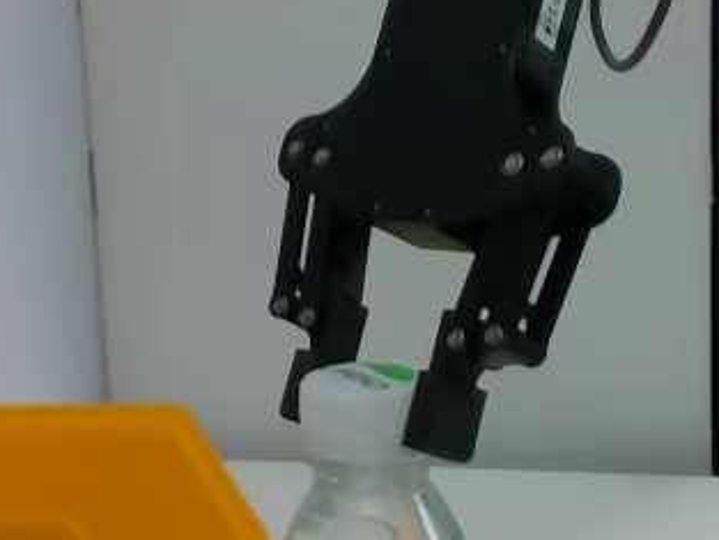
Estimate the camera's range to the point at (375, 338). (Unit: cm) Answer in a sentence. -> The camera depth at the point at (375, 338) is 90.6 centimeters.
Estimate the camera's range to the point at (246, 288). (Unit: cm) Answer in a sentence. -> The camera depth at the point at (246, 288) is 92.4 centimeters.
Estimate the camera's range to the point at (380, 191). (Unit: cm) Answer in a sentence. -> The camera depth at the point at (380, 191) is 38.5 centimeters.
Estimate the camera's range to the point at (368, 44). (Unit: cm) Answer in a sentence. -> The camera depth at the point at (368, 44) is 88.7 centimeters.
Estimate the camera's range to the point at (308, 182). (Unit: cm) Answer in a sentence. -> The camera depth at the point at (308, 182) is 39.9 centimeters.
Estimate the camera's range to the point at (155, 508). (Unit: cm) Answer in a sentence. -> The camera depth at the point at (155, 508) is 58.9 centimeters.
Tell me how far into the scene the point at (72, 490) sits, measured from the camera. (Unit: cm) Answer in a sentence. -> The point at (72, 490) sits 59.2 centimeters from the camera.
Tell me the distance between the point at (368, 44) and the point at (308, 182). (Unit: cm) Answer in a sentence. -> Going straight from the point at (368, 44) to the point at (308, 182) covers 50.3 centimeters.
